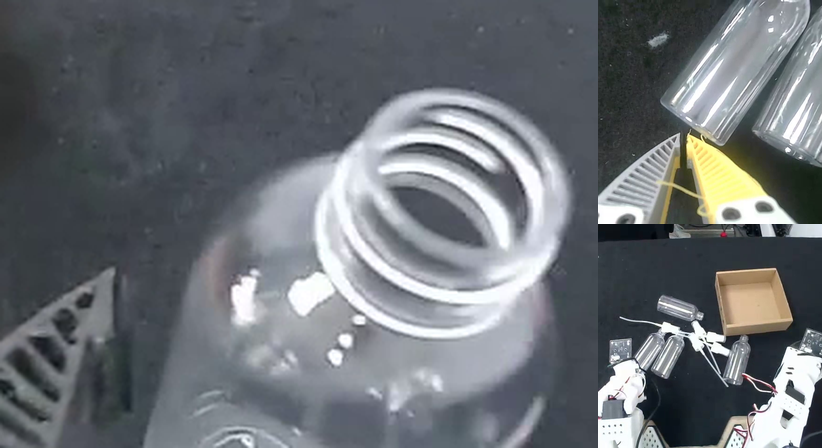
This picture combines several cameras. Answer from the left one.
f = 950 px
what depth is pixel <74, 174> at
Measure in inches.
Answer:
Maybe 7.8 in.
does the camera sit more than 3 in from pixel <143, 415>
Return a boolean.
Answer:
true
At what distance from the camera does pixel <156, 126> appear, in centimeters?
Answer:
Maybe 20.9 cm.
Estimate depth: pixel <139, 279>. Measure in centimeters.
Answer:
About 18.9 cm from the camera.
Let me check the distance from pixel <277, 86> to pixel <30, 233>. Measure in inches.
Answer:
Roughly 2.7 in in a straight line.
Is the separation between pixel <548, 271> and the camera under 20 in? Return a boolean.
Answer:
true
